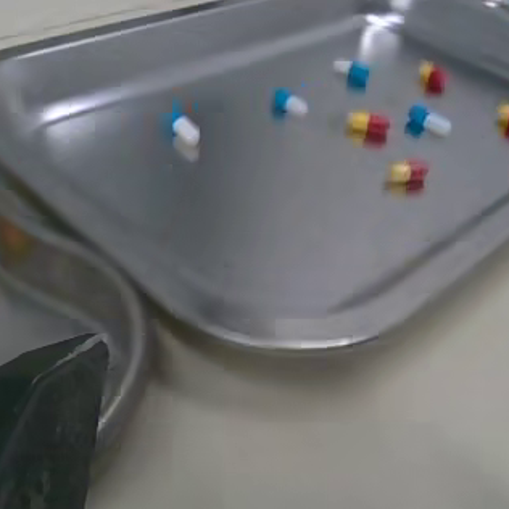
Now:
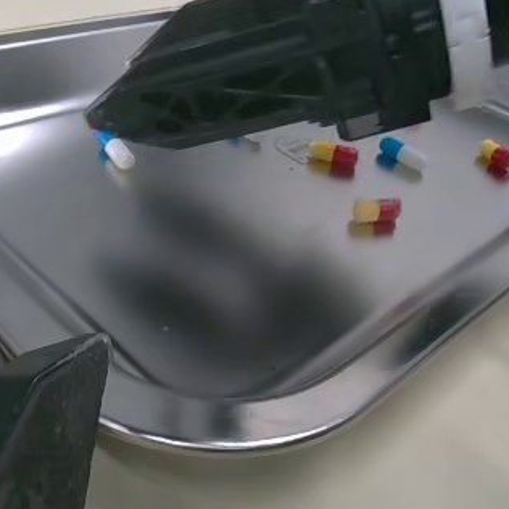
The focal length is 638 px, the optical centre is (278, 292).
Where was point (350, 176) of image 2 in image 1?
[382, 142]
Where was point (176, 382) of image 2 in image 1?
[254, 309]
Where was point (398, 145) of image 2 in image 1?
[424, 114]
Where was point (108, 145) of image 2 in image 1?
[175, 123]
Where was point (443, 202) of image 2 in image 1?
[465, 161]
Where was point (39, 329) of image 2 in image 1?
[156, 265]
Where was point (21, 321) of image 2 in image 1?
[142, 260]
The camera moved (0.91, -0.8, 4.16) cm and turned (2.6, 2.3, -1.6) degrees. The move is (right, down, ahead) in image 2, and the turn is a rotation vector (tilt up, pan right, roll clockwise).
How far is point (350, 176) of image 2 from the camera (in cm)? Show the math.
Match in image 1: (382, 142)
Lens distortion: small
Without the rotation = (382, 142) rotated by (-2.6, -2.3, 1.6) degrees = (359, 176)
Disparity in x = 359 - 350 = 9 px, too small to triangulate
Estimated depth ≈ 25.4 cm
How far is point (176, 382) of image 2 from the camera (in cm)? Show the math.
Match in image 1: (254, 309)
Lens distortion: small
Without the rotation = (254, 309) rotated by (-2.6, -2.3, 1.6) degrees = (227, 337)
Disparity in x = 227 - 176 = 51 px
Pixels from centre = 227 - 278 = -51 px
Depth = (focal length × move right - pixels from centre × move ahead) / disparity = (638 × 0.91 - (-51) × 4.16) / 51 = (580.58 - (-212.16)) / 51 = 792.74 / 51 = 15.5 cm
